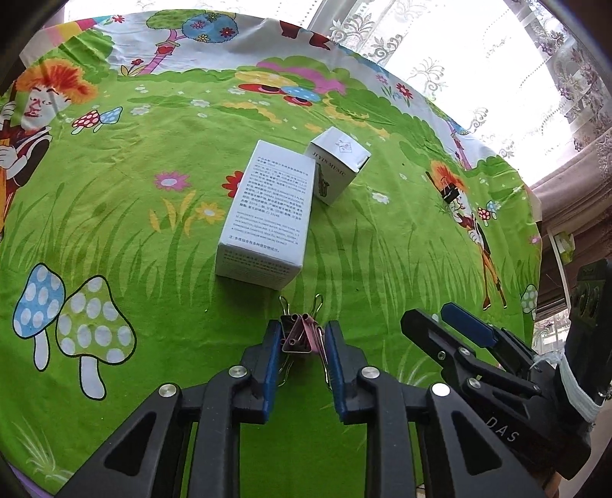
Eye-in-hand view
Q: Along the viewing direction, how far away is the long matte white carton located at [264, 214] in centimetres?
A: 11.5
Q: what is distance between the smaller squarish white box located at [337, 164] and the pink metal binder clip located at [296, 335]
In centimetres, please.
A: 11.4
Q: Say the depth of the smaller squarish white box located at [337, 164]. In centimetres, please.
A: 15.1
